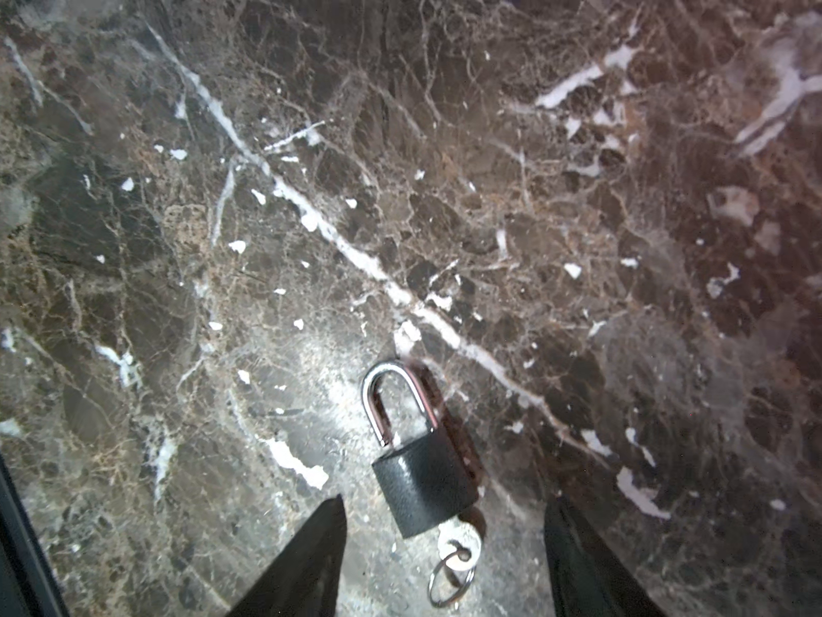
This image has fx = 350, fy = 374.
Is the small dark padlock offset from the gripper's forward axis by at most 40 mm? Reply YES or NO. YES
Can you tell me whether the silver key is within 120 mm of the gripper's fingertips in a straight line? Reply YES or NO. YES
